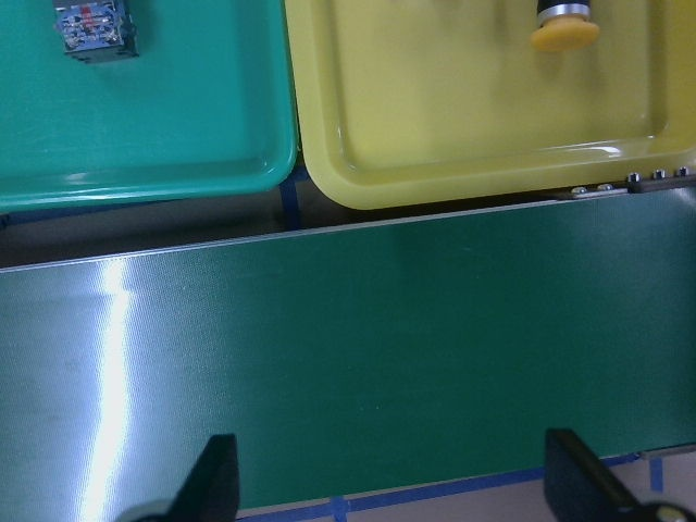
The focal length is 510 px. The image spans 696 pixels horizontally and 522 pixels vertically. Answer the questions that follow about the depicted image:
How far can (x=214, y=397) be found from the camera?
27.4 centimetres

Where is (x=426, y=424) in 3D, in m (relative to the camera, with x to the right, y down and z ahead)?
(0.043, 0.091, 0.283)

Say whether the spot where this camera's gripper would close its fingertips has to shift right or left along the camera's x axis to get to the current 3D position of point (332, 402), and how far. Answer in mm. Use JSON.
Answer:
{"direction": "left", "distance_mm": 22}

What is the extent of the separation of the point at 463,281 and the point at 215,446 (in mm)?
171

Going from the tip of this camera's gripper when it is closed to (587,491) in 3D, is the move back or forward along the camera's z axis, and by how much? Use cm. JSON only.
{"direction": "back", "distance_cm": 4.3}

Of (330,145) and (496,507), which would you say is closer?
(330,145)

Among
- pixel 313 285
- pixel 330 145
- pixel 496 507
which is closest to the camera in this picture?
pixel 313 285

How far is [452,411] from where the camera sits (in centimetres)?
28.2

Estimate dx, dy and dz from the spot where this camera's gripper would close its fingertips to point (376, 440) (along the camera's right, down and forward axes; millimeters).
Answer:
(3, 43, 123)

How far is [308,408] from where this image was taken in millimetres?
278

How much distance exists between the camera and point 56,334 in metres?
0.264

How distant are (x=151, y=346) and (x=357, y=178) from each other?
150 millimetres

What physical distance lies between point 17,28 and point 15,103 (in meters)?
0.044

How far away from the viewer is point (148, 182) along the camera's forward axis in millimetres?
299

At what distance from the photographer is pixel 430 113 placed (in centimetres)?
32.2

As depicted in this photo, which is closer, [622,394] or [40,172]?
[622,394]

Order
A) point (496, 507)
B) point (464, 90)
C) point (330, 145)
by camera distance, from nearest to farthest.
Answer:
point (330, 145), point (464, 90), point (496, 507)

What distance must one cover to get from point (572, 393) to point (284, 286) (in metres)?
0.172

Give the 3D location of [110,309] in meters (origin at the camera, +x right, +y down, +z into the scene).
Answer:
(-0.125, 0.025, 0.264)

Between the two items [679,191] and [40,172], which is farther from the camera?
[40,172]

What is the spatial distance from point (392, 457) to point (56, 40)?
31.7 centimetres

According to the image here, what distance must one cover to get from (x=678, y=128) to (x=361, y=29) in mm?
211

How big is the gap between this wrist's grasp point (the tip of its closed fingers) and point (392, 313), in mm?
116

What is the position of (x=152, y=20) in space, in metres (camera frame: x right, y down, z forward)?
(-0.119, -0.146, 0.305)

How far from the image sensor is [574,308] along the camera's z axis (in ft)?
0.908

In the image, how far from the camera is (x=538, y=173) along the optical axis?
30.4cm

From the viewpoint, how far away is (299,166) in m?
0.323
